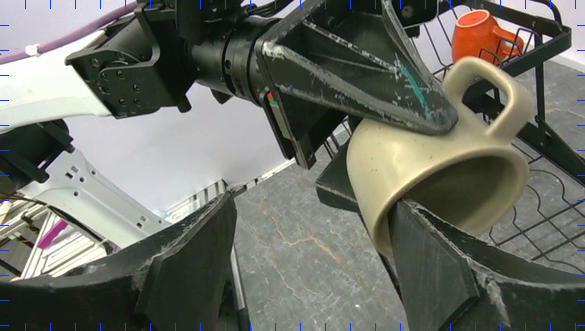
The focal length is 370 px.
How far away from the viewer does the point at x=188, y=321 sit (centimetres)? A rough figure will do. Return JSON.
{"answer_cm": 9}

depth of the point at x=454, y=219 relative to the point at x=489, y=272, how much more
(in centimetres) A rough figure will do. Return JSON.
{"answer_cm": 8}

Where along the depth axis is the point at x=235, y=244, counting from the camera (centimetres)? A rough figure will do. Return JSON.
{"answer_cm": 72}

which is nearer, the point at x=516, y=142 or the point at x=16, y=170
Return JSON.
{"answer": "point at x=16, y=170"}

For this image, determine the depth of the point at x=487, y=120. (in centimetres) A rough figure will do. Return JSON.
{"answer_cm": 58}

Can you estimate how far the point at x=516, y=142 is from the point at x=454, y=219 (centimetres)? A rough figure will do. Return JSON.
{"answer_cm": 49}

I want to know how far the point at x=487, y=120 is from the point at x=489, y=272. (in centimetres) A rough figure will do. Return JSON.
{"answer_cm": 59}

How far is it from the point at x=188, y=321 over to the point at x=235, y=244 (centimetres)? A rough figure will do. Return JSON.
{"answer_cm": 64}

